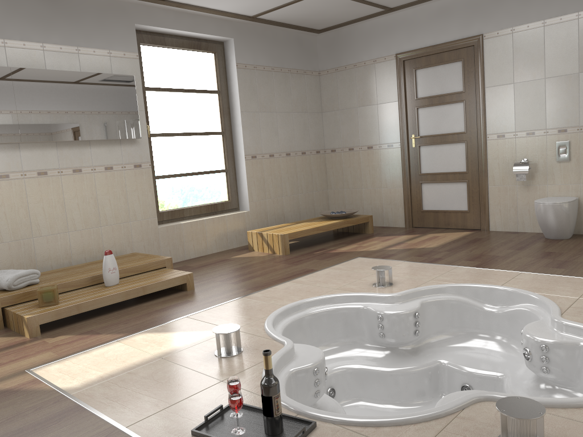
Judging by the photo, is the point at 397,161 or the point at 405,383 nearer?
the point at 405,383

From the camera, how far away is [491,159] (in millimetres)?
5523

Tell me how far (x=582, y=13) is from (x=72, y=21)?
4.69 meters

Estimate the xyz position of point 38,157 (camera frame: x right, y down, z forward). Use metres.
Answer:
(-2.15, -0.52, 4.30)

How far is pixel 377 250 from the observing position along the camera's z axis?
5.10 metres

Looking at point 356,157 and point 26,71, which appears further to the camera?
point 356,157

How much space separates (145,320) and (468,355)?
85.0 inches

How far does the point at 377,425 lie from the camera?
1.85 metres

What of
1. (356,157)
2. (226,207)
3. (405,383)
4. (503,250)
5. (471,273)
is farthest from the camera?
(356,157)

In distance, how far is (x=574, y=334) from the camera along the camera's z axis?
264 centimetres

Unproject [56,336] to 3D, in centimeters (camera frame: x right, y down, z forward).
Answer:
(-149, 75, 320)

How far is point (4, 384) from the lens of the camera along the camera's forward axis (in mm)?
2504

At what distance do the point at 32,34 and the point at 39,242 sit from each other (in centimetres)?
175

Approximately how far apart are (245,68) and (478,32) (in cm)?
262

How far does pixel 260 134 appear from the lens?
243 inches

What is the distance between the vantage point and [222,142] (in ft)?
19.6

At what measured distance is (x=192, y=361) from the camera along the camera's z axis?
261 cm

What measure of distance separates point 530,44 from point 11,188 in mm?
5037

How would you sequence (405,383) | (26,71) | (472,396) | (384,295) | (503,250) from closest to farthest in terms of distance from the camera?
(472,396), (405,383), (384,295), (26,71), (503,250)

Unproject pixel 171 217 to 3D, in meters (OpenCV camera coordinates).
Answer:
(-1.30, -0.02, 5.46)

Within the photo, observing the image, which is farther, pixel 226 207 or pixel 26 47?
pixel 226 207

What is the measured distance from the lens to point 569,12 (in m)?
4.82

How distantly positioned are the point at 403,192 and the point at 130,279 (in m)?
3.61
